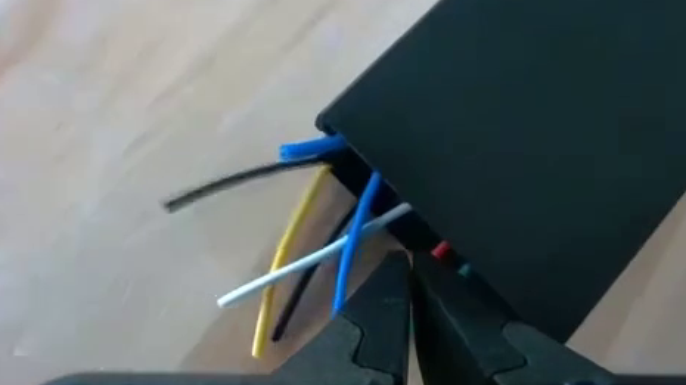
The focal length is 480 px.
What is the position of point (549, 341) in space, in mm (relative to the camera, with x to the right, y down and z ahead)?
(28, 20, 64)

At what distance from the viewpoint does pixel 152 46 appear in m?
0.119

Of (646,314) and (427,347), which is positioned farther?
(646,314)

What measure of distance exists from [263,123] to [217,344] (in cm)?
5.4

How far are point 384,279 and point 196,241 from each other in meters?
0.051

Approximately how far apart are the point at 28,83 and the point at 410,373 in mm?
115

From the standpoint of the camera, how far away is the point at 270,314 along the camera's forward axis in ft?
0.376

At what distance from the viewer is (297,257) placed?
117 millimetres

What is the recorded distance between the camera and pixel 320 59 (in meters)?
0.123

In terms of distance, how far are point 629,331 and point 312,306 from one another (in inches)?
3.32

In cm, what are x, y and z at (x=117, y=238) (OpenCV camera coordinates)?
(-5.3, 1.1, 11.3)

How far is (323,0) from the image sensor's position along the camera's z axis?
12.5 centimetres

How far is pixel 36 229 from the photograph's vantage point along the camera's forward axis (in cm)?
11.2

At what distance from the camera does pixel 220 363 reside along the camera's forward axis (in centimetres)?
11.3

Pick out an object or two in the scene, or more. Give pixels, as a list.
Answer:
- cables (286, 244)

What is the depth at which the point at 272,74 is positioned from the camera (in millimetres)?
121

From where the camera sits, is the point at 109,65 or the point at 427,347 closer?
the point at 427,347
